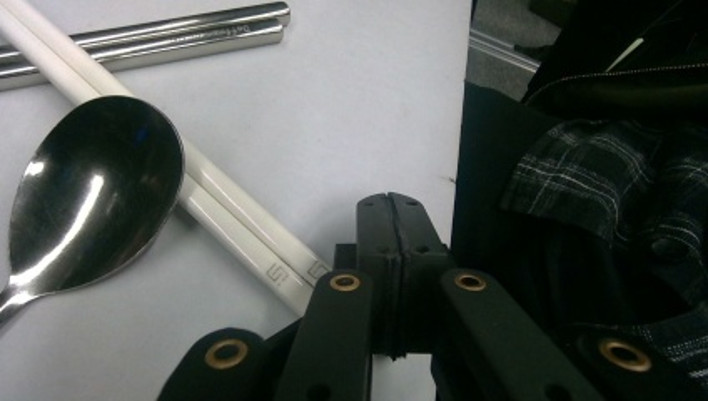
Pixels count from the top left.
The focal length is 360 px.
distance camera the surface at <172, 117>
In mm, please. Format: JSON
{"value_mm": 116}
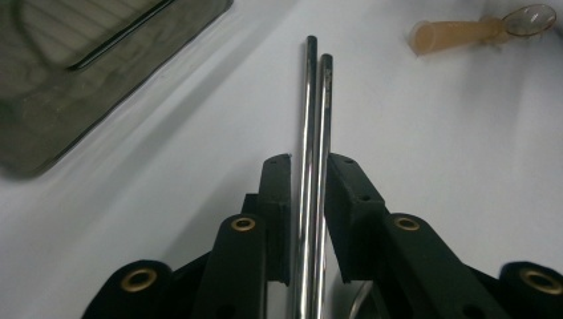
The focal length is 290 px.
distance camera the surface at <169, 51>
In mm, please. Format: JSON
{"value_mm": 145}
